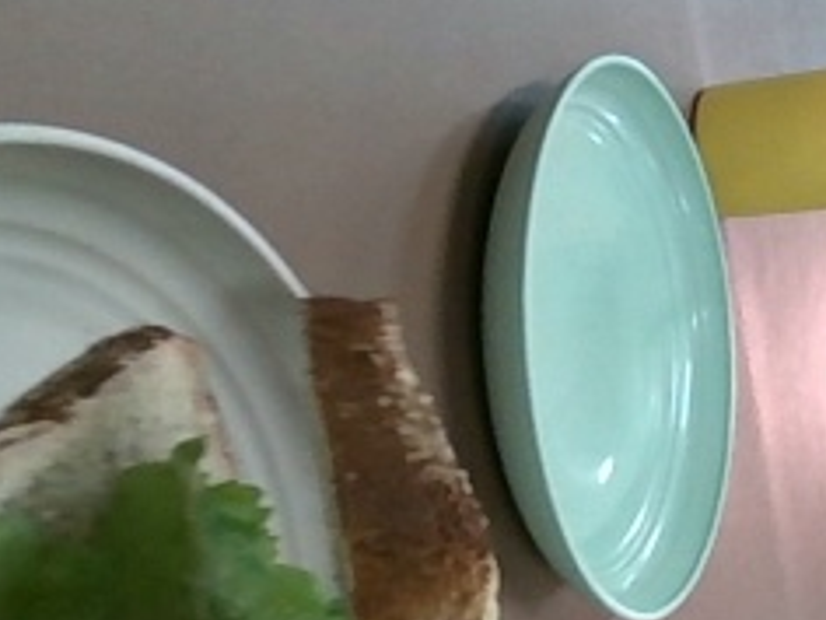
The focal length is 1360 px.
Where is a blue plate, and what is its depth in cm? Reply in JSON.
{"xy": [607, 250], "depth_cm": 52.6}
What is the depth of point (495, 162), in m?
0.457
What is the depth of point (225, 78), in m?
0.327
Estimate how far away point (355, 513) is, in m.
0.167
